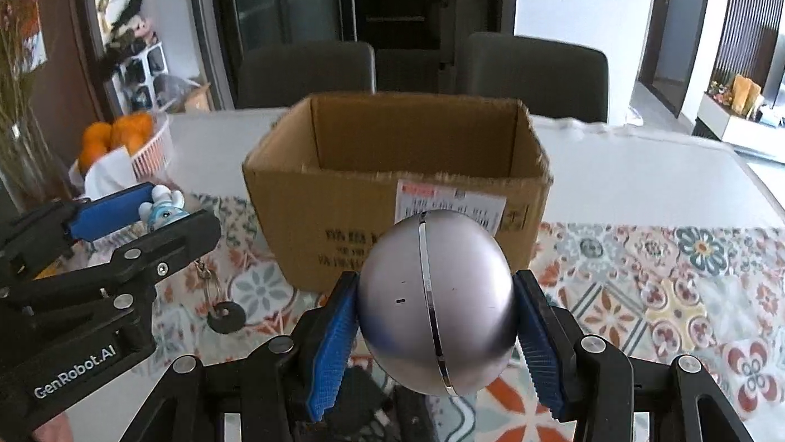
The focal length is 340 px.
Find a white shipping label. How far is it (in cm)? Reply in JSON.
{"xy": [413, 197], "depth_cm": 23.3}
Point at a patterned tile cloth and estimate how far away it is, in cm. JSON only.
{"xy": [680, 270], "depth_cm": 34.2}
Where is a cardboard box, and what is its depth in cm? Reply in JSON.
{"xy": [330, 177], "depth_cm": 23.0}
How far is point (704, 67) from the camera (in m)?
1.958
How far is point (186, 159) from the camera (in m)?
0.534
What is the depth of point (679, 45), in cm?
266.0
